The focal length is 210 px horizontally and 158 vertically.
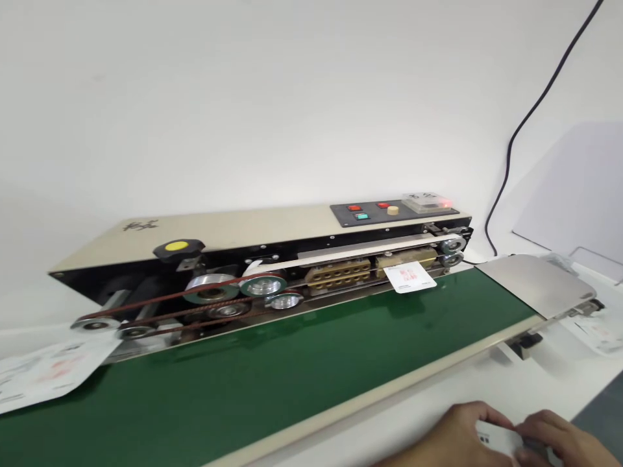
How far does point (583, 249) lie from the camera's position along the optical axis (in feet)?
1.260

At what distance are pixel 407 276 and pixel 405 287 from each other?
0.023 metres

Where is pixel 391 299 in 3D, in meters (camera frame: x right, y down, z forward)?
(0.129, 0.151, 0.333)

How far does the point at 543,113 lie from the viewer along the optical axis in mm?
345

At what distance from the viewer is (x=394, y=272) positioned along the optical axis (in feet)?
0.979

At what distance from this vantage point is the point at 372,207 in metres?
0.386

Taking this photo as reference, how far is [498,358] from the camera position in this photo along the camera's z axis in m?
0.281

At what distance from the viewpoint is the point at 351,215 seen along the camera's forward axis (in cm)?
35.5

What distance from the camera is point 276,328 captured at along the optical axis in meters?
0.387

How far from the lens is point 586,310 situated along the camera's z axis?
0.702 ft

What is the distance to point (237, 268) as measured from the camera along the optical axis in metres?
0.324

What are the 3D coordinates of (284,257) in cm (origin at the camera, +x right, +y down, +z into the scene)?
(-3.4, 4.5, 32.6)

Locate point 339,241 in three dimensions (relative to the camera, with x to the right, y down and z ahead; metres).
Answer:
(0.041, 0.017, 0.325)

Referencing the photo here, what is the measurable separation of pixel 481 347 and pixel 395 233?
237 mm

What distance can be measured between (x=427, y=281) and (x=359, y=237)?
13.6 cm
